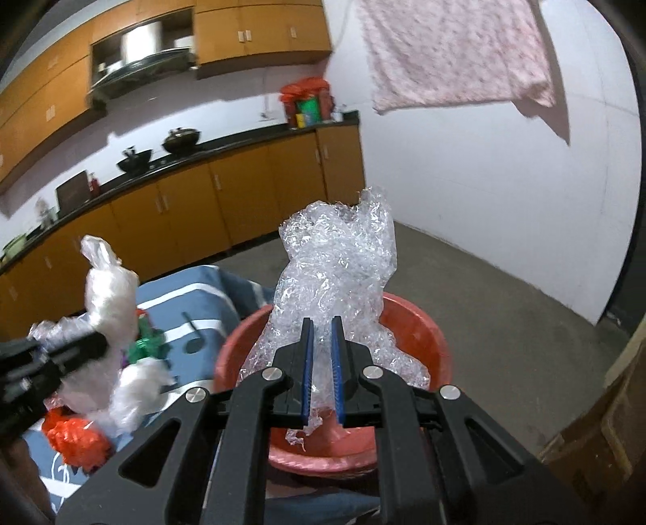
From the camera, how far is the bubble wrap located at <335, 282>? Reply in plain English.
Relative to the camera, the bubble wrap located at <335, 282> sits at a depth of 125 mm.
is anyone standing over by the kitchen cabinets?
No, nobody there
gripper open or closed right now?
The gripper is open, with a gap between its two fingers.
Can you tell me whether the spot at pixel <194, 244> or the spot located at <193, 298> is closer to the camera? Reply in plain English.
Looking at the spot at pixel <194, 244> and the spot located at <193, 298>, the camera sits closer to the spot located at <193, 298>.
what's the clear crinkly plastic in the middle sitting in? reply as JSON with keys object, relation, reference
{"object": "clear crinkly plastic", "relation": "in", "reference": "red plastic tub"}
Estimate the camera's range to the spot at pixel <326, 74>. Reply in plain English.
Seen from the camera, the spot at pixel <326, 74> lies at a depth of 1791 mm.
